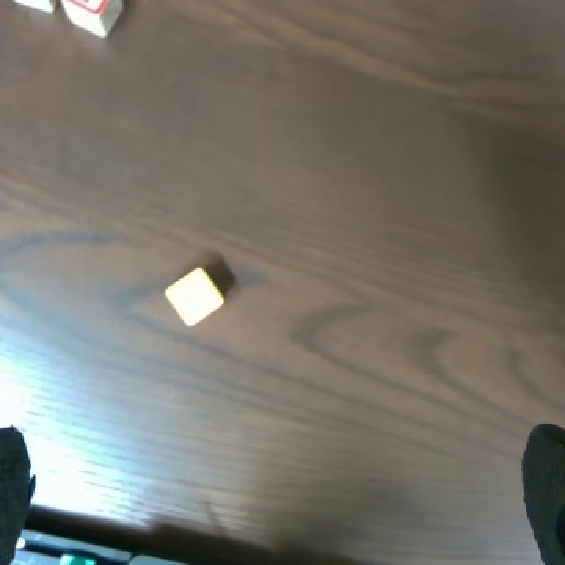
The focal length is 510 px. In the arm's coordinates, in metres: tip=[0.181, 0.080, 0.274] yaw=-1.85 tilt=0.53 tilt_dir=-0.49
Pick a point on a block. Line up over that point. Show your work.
Block: at (195, 295)
Spot straight below the gripper: (222, 362)
Offset right in the picture ~ -0.020 m
Offset up in the picture ~ 0.048 m
Picture right, in the arm's axes = (cos(yaw), sin(yaw)) = (cos(-1.85), sin(-1.85)) = (-0.276, -0.961)
Picture up, in the arm's axes = (-sin(yaw), cos(yaw)) = (0.961, -0.276)
Move = offset right * picture right + offset up * picture up = -0.020 * (-0.276, -0.961) + 0.048 * (0.961, -0.276) = (0.052, 0.006) m
Target = tip + move = (0.181, 0.080) + (0.052, 0.006) = (0.233, 0.086) m
Distance to move = sqrt(0.052**2 + 0.006**2) = 0.052 m
Lined up to begin with (within 0.02 m)? 0.052 >= 0.02, so no
